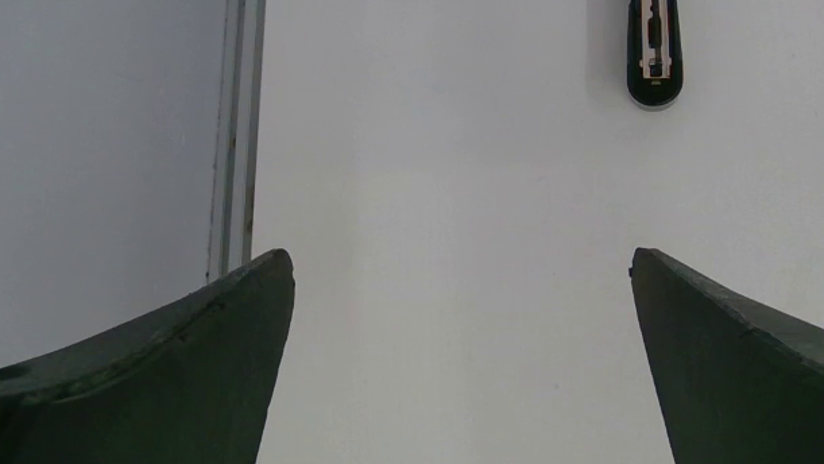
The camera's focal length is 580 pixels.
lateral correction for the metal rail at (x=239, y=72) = left
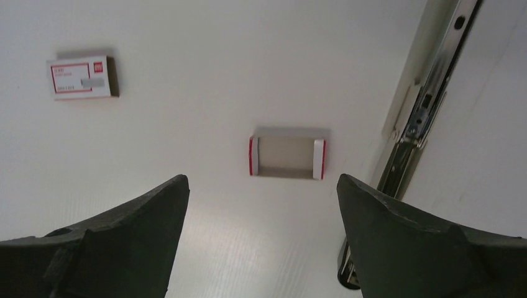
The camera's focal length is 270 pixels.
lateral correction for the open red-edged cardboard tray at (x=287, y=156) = right
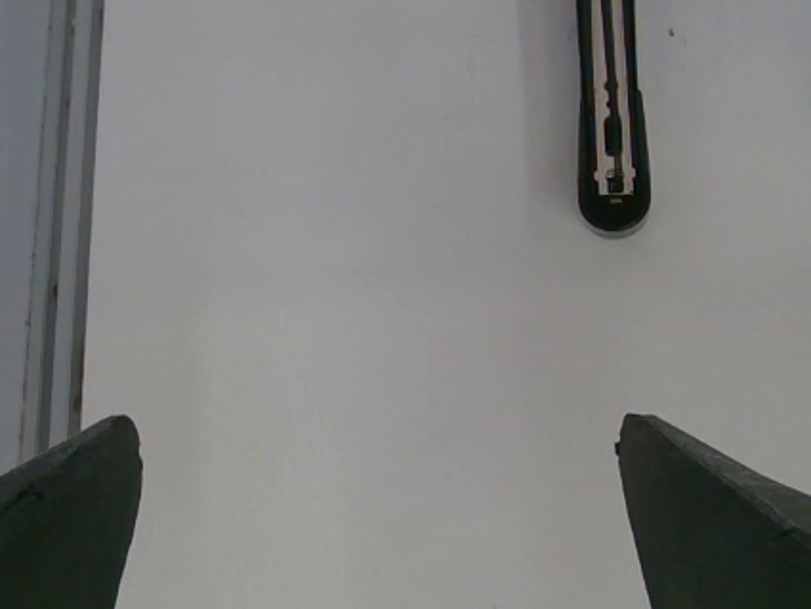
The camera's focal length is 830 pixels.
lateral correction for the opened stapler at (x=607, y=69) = right
